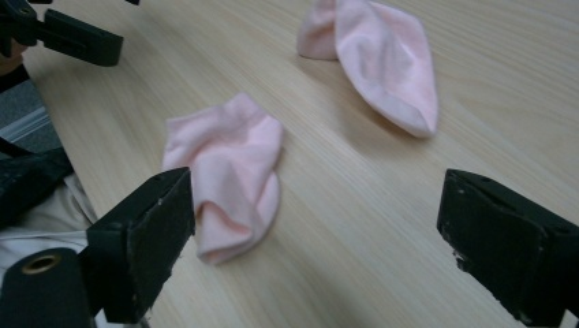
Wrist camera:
How far do you reckon the surface at <287, 299> is from the surface at <566, 15>? In inches, please.
12.1in.
From the surface at <336, 223>, how far is the surface at <560, 84>? In inches, please.
7.5in.
For this photo, is the surface at <287, 299> or the surface at <566, 15> closer to the camera?
The surface at <287, 299>.
What is the distance between the camera and the surface at <344, 77>? In inches, please.
9.1in.
What's the spatial distance between the surface at <107, 34> and the surface at <344, 77>? In inches, please.
6.5in.
Could you check if the surface at <107, 34> is closer to the camera than 12in?
Yes.
Of the two, the surface at <560, 84> and the surface at <336, 223>, which is closest to the camera?
The surface at <336, 223>.
